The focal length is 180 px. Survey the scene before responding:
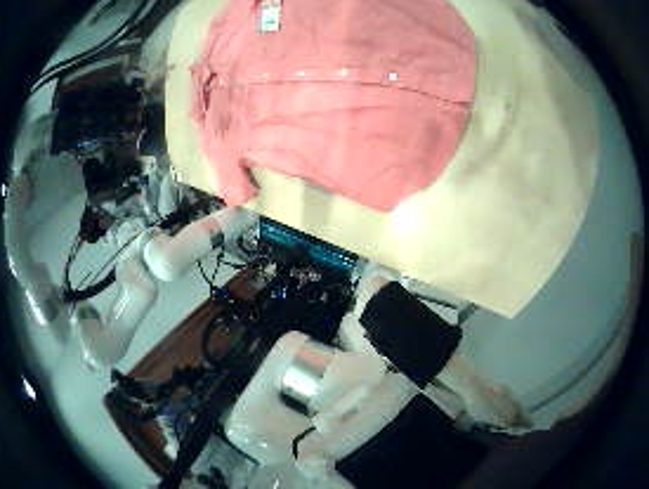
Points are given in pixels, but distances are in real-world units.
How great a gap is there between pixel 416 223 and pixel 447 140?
14.4cm

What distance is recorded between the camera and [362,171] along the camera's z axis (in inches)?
11.11

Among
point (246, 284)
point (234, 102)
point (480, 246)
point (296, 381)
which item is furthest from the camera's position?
point (246, 284)

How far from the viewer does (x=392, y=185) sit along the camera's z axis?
27.3cm

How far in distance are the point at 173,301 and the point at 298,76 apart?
189.1 centimetres

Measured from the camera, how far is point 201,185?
19.76 inches

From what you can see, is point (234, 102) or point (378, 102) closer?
point (378, 102)

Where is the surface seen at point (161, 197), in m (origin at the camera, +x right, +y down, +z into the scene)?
(-1.129, -0.321, 0.917)

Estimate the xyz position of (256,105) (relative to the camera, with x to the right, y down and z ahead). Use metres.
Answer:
(-0.140, -0.289, 0.290)

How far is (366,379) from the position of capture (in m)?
0.207

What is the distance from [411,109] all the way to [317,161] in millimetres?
182

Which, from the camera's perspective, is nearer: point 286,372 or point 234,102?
point 286,372

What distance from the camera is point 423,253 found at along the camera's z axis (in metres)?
0.310

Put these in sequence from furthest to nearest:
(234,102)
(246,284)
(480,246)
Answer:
(246,284) > (234,102) > (480,246)

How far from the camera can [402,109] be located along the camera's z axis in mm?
207

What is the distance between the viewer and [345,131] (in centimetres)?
26.0

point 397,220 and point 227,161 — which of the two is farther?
point 227,161

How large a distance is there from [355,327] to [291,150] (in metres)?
0.339

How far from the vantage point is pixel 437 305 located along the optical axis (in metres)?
1.078

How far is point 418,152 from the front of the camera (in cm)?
23.0

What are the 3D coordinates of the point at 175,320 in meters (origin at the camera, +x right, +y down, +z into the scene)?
(-1.277, 0.668, 1.165)

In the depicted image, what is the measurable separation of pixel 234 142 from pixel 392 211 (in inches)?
15.41

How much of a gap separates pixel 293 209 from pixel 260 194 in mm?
99
